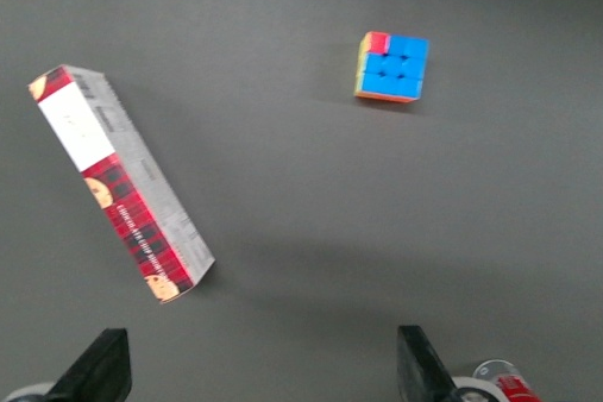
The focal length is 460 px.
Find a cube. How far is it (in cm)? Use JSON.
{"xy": [391, 61], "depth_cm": 42.8}
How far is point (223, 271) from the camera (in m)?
0.52
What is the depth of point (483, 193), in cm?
49.3
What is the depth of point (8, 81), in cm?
50.0
